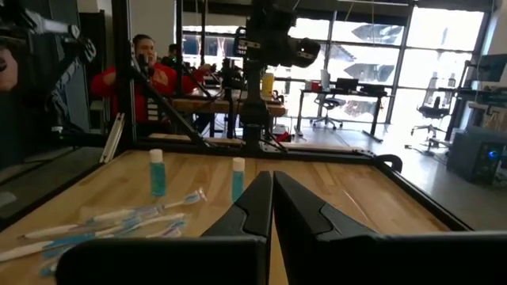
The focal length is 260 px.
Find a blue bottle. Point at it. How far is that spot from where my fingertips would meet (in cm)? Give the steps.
Where the fingertips would meet: at (277, 183), depth ≈ 10.9 cm
Blue bottle: at (157, 165), depth ≈ 49.1 cm
Ahead = object depth - fingertip depth = 49.1 - 10.9 = 38.2 cm
Right of the fingertips ≈ -19.2 cm
Down from the fingertips ≈ 3.1 cm
Total distance = √(ahead² + right² + down²) = √(38.2² + (-19.2)² + 3.1²) = 42.9 cm
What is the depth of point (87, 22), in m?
3.127
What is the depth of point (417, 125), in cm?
404.7
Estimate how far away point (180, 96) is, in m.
1.812
